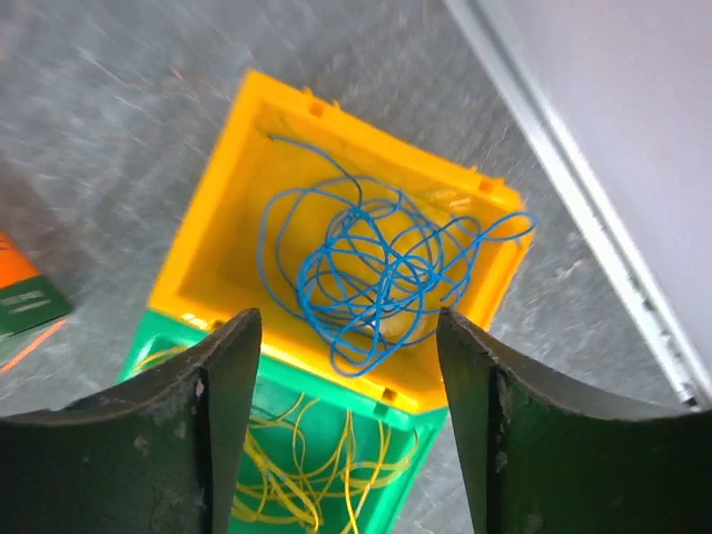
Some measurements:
From the camera's point of view, is point (226, 240) or point (217, 389) farther away?
A) point (226, 240) B) point (217, 389)
A) point (226, 240)
Range to point (493, 101)?
A) 11.1 inches B) 6.8 inches
A) 11.1 inches
Give me the difference in range between point (316, 225) and point (104, 393), the first being farther.
A) 11.6 inches B) 7.7 inches
B) 7.7 inches
